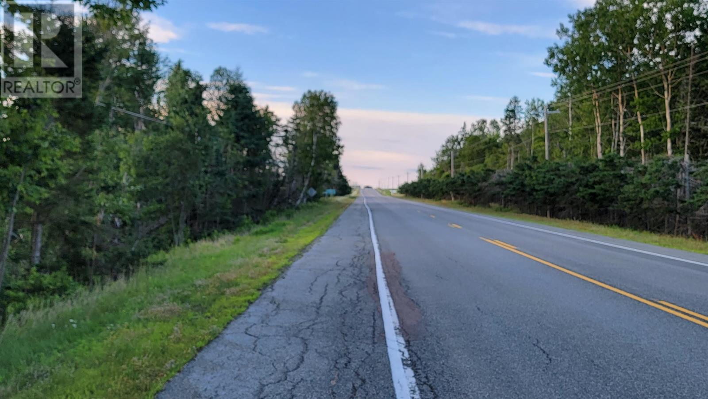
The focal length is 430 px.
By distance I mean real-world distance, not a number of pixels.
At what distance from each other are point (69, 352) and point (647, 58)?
38.8 metres

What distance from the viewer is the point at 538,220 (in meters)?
24.5

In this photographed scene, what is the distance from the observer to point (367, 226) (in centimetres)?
2027

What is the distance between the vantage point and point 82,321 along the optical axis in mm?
5934

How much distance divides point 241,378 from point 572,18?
39754 millimetres

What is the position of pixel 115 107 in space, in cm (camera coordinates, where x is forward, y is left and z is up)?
(1892, 1050, 406)

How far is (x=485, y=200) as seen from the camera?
151 feet

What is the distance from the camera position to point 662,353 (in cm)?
413

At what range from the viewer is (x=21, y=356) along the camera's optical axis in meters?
4.65

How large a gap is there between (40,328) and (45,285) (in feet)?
19.1

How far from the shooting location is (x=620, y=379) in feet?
11.8

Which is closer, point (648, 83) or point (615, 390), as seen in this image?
point (615, 390)

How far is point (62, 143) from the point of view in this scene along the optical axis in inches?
311

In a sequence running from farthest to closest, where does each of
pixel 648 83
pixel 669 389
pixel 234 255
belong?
pixel 648 83
pixel 234 255
pixel 669 389

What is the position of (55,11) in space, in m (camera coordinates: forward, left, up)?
(10.98, 7.64, 4.80)

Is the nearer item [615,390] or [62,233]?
[615,390]

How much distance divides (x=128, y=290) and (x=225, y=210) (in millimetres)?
21429

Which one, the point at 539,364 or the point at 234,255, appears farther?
the point at 234,255

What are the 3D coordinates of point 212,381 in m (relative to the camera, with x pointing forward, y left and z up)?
(3.70, 1.22, -1.57)

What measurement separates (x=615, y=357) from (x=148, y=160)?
21332mm

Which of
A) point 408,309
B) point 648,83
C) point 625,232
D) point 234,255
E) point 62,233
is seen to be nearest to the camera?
point 408,309

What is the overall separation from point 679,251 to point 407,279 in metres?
8.82

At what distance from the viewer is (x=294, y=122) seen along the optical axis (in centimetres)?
4494
